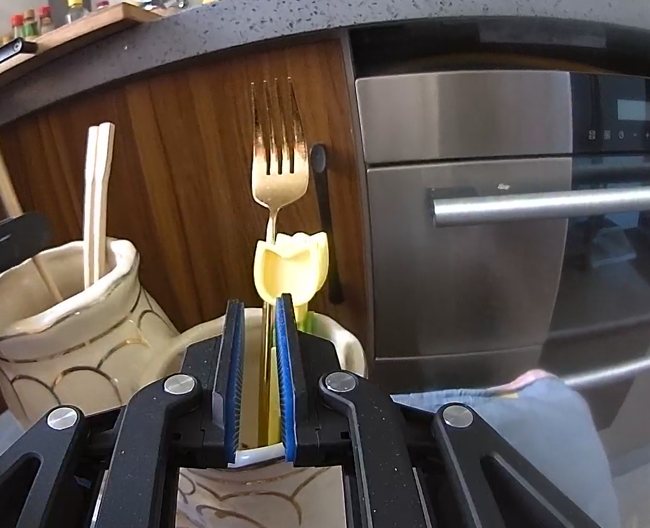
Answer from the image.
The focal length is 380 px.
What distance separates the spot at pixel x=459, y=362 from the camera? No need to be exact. 16 in
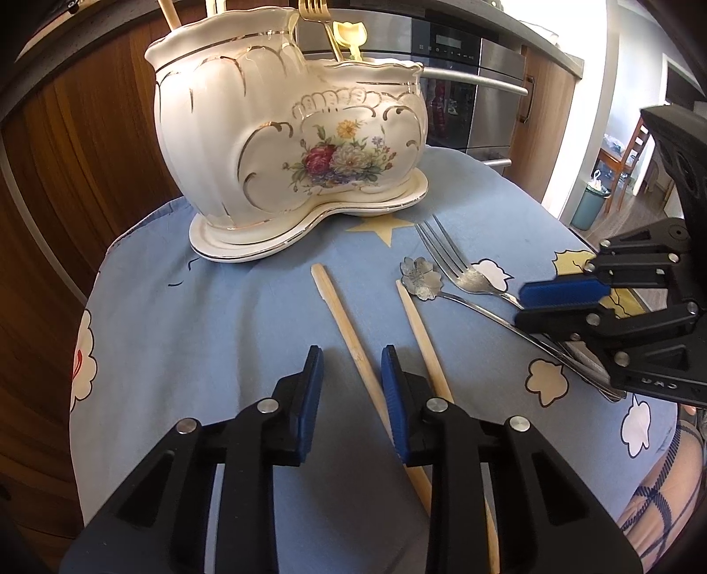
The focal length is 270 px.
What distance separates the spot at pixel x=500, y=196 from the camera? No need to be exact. 9 in
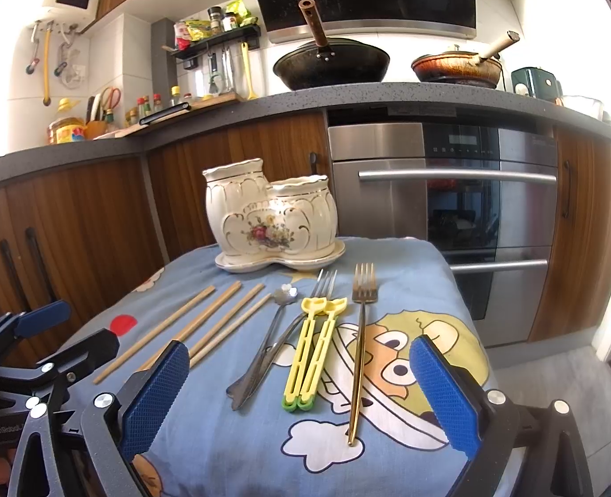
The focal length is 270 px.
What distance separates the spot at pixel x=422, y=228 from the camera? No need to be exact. 23 in
